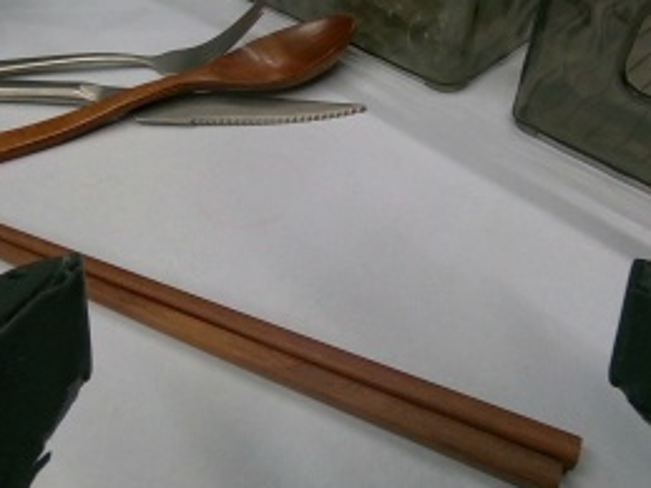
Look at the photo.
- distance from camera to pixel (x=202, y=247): 7 inches
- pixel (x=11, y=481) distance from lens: 3 inches
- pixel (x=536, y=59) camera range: 8 inches
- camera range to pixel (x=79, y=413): 6 inches
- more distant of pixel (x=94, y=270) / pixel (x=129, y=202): pixel (x=129, y=202)
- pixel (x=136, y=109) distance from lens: 9 inches
